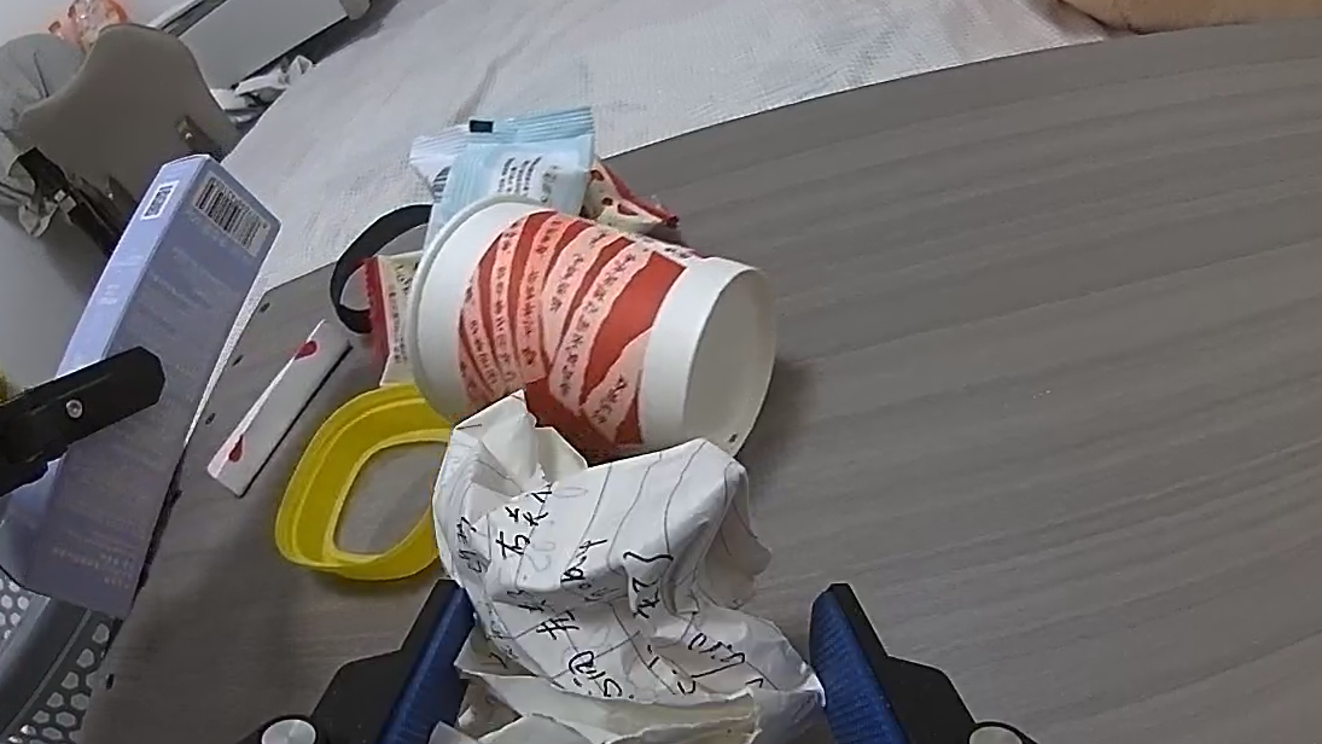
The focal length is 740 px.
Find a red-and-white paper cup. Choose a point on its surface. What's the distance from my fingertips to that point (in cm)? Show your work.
Where the fingertips would meet: pixel (650, 613), depth: about 12.9 cm
Red-and-white paper cup: pixel (645, 346), depth: about 16.7 cm
Ahead = object depth - fingertip depth = 16.7 - 12.9 = 3.8 cm
Right of the fingertips: about -0.1 cm
Down from the fingertips: about -5.1 cm
Distance = sqrt(ahead^2 + right^2 + down^2) = sqrt(3.8^2 + (-0.1)^2 + (-5.1)^2) = 6.4 cm
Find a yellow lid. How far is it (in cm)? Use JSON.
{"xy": [377, 422], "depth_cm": 25.4}
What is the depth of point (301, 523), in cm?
23.3
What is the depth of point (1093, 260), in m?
0.193
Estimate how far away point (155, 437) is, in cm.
19.7
